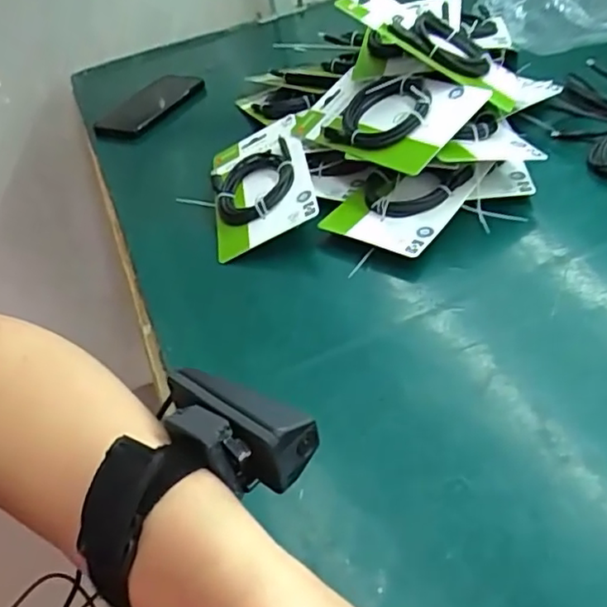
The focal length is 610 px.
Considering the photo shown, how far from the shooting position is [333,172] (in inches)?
23.40

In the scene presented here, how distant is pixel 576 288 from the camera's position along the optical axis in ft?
1.450

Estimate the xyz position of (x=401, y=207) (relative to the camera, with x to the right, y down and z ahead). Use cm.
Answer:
(8.4, -8.2, 51.7)

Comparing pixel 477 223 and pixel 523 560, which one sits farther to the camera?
pixel 477 223

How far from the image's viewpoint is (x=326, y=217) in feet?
1.776

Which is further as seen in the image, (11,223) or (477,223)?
(11,223)

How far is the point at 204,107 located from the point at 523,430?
0.677 m

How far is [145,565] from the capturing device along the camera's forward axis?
0.728 ft

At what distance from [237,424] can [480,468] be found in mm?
168

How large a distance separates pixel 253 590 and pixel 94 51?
1107 millimetres

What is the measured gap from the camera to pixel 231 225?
0.562 meters

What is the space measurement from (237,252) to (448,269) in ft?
0.594

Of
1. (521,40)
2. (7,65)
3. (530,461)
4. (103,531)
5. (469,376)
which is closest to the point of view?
(103,531)

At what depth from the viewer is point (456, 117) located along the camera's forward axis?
506 millimetres

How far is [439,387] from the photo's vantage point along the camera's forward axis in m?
0.386

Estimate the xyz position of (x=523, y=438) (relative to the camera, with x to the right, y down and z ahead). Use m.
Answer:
(0.130, 0.080, 0.358)

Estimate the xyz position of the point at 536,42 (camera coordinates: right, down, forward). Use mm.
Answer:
(283, -317, 738)

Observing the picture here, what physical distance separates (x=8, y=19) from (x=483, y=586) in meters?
1.178

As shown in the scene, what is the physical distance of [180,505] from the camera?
226 millimetres

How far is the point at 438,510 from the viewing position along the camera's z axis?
329mm

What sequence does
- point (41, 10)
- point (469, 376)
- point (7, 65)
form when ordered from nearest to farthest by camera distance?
point (469, 376) → point (41, 10) → point (7, 65)

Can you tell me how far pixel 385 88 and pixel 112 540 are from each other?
1.511 ft
